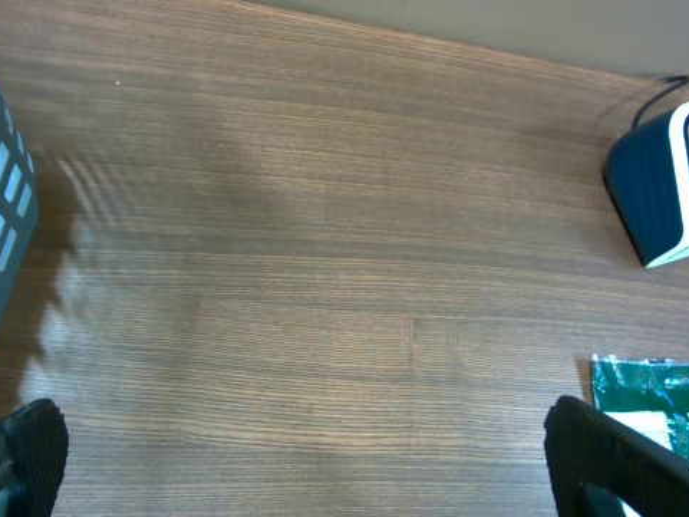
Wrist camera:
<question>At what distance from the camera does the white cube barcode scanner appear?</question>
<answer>357 mm</answer>
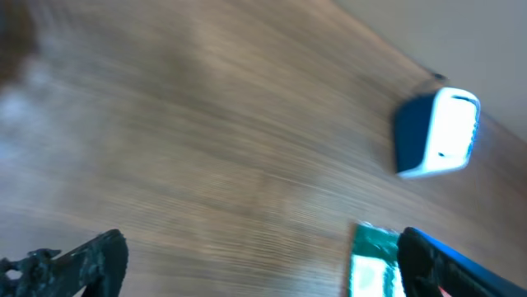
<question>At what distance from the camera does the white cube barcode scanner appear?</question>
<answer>344 mm</answer>
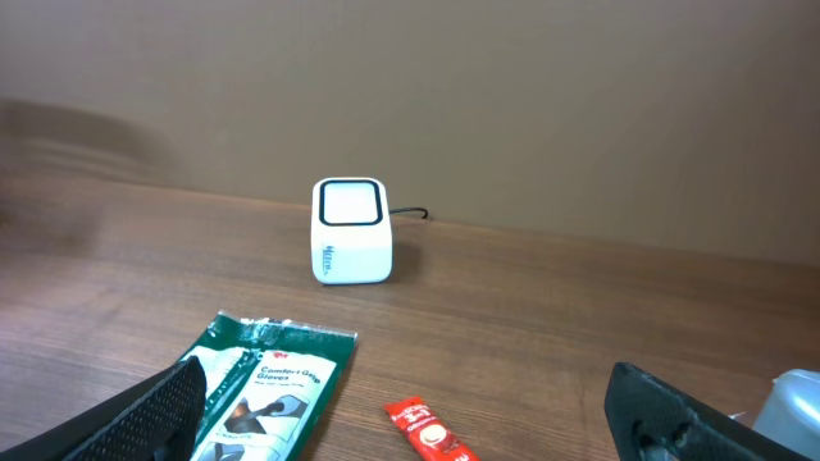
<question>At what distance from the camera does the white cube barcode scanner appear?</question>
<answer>450 mm</answer>
